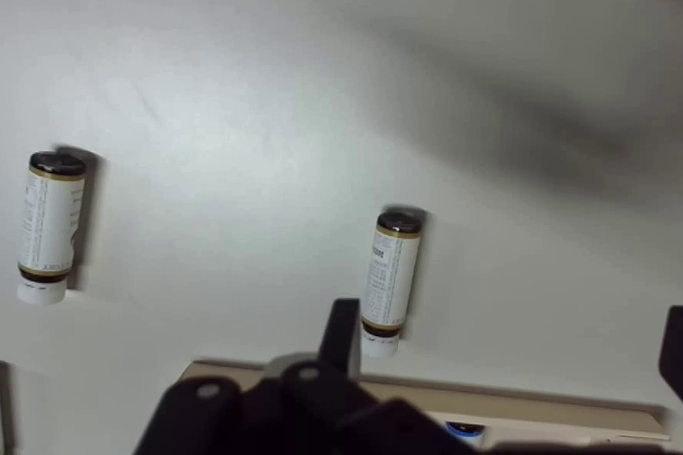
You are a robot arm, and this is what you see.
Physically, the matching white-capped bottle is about 80 mm in length.
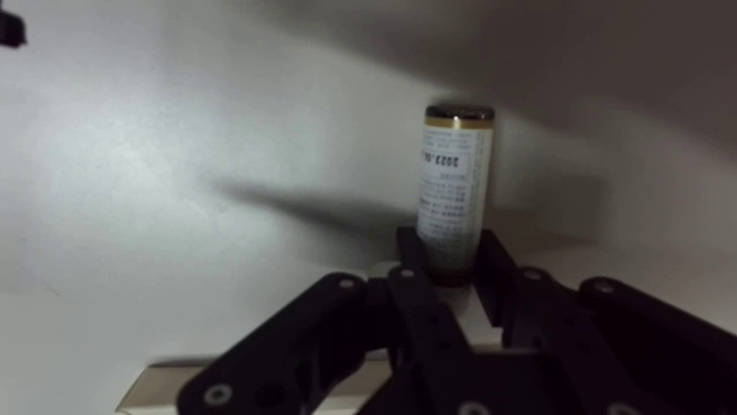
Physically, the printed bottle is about 61 mm in length.
